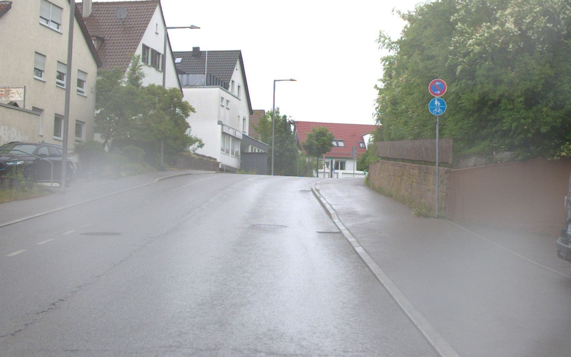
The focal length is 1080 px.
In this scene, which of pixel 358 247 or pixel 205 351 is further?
pixel 358 247

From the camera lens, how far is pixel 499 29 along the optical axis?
2463 centimetres

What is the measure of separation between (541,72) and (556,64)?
0.86m

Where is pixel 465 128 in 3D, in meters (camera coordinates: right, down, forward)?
(4.57, -1.27, 27.58)

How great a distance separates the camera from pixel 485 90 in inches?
971

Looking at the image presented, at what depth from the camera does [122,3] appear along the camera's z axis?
7379 centimetres

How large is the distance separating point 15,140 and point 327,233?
782 inches

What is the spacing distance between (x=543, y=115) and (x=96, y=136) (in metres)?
36.8

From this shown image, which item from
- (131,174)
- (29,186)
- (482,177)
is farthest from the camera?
(131,174)

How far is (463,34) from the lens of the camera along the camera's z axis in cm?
2626

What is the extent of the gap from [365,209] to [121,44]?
149 ft

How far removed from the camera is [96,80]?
5760 cm

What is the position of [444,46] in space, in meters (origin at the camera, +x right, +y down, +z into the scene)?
(4.04, -3.33, 27.52)

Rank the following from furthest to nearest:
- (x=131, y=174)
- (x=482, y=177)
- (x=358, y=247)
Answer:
(x=131, y=174) → (x=482, y=177) → (x=358, y=247)

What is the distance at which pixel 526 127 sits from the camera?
2442 cm

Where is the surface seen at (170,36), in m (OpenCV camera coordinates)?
(-7.83, -9.65, 73.95)

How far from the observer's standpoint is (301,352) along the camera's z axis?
8464 mm

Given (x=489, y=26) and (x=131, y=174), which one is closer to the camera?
(x=489, y=26)

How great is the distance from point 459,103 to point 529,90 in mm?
2663

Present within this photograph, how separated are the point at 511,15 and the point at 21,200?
42.7ft

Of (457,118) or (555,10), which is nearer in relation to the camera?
(555,10)

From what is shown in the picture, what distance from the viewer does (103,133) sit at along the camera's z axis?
58398mm

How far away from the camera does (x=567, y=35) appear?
83.3 feet
